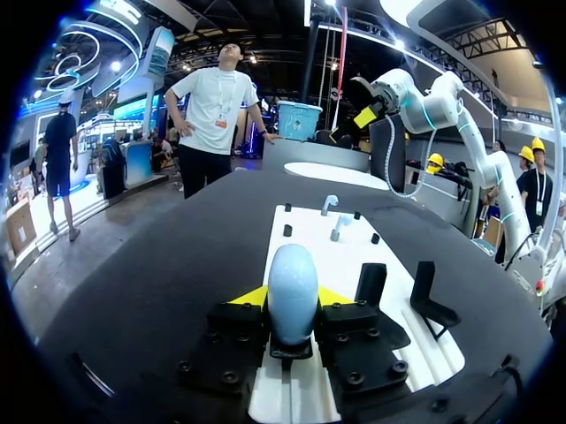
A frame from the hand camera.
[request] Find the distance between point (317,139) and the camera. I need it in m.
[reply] 1.351 meters
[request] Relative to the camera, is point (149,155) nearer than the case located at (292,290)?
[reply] no
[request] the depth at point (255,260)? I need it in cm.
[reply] 17.9 centimeters
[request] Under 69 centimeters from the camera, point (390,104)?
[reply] yes
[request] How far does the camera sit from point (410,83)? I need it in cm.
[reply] 35.3 centimeters
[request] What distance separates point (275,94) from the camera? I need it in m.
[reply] 5.229 meters
